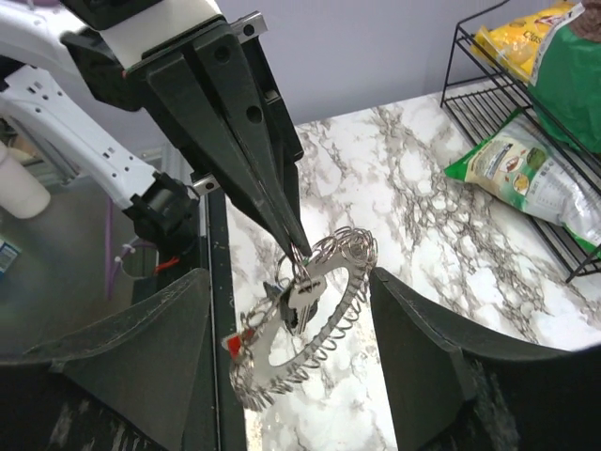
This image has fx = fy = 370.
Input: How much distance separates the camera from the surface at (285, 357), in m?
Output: 0.499 m
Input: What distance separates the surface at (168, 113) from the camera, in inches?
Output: 7.5 in
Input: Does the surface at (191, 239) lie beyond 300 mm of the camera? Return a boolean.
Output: true
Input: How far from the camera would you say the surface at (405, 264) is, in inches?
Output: 22.0 in
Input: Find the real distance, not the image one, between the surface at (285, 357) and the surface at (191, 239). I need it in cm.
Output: 24.9 cm
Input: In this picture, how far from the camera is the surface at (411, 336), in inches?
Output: 3.5 in
